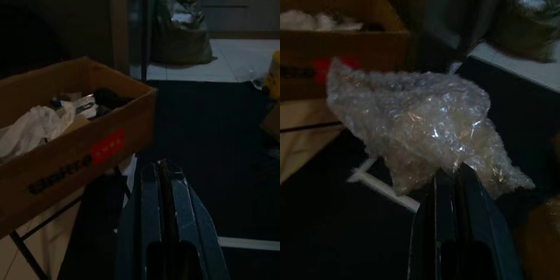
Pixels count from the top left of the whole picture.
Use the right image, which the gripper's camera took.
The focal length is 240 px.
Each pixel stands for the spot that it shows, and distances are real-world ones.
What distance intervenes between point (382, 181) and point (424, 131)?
847 mm

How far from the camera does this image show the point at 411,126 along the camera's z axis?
0.120 m

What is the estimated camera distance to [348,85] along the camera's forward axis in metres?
0.146

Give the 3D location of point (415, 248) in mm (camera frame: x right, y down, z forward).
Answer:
(-1, 32, 71)

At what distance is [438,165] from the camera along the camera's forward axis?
0.111 meters

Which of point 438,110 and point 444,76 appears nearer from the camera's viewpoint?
point 438,110

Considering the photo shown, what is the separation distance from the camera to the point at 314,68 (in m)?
0.555

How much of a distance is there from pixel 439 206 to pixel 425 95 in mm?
76

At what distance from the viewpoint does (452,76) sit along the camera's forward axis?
161mm

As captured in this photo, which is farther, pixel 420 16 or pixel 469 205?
pixel 420 16

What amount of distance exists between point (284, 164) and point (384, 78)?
3.043 ft

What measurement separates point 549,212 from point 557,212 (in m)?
0.039

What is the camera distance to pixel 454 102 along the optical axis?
131 mm

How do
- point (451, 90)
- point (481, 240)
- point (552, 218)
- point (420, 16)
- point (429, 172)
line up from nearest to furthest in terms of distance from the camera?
1. point (481, 240)
2. point (429, 172)
3. point (451, 90)
4. point (552, 218)
5. point (420, 16)

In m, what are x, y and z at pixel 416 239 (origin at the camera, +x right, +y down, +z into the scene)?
(-0.001, 0.030, 0.073)

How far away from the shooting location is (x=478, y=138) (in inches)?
4.85

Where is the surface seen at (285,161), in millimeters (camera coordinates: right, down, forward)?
(-513, 81, 946)

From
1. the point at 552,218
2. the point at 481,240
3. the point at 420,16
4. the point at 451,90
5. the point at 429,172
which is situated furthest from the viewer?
the point at 420,16

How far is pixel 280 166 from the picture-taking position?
93.1cm

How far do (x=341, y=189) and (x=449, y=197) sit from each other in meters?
0.882

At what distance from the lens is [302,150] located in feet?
3.236

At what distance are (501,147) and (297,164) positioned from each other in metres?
0.966

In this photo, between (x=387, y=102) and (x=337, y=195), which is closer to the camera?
(x=387, y=102)
